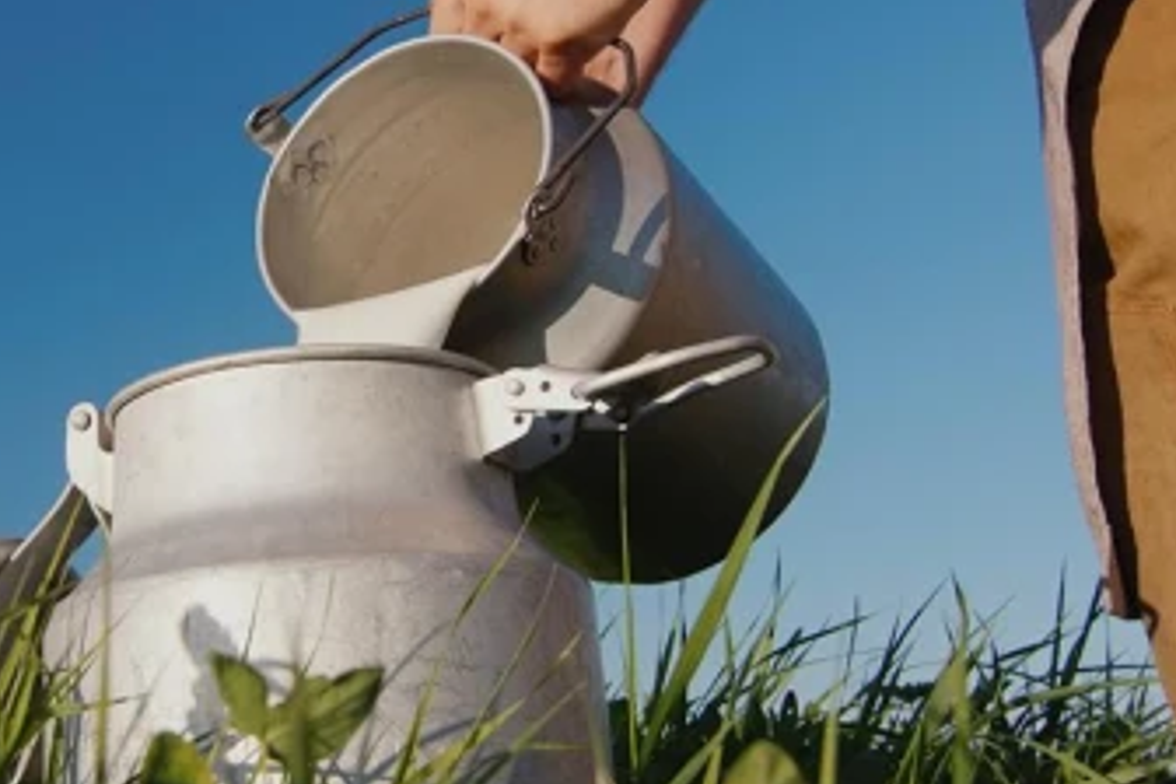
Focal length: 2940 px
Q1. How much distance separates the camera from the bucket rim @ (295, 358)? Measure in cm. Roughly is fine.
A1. 160 centimetres

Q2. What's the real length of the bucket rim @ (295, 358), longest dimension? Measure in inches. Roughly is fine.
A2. 9 inches

